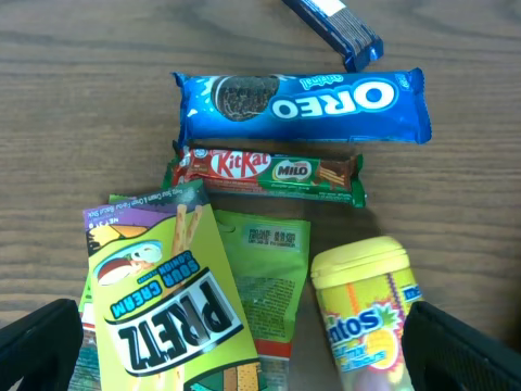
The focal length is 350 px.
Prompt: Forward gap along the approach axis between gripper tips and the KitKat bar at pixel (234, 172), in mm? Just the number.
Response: 152

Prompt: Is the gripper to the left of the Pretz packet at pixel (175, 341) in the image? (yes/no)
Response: no

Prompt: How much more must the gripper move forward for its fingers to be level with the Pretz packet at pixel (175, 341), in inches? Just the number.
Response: 2.4

